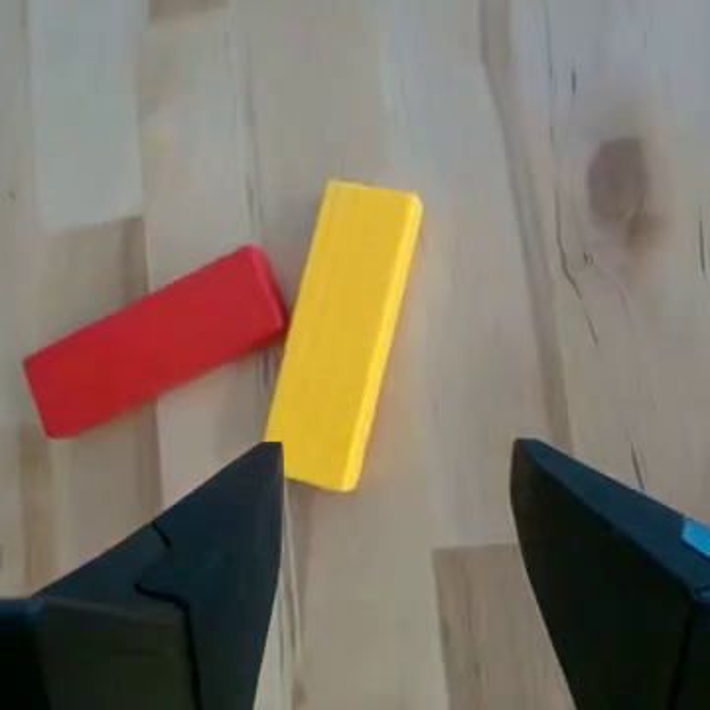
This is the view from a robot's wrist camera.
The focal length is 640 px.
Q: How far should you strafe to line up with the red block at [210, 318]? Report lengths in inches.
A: 2.1 inches to the left.
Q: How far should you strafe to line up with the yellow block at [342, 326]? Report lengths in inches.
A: 0.4 inches to the left.
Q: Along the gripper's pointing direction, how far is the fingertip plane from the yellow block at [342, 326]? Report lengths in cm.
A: Approximately 8.7 centimeters.
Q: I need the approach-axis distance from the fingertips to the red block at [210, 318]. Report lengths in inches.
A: Approximately 3.9 inches.
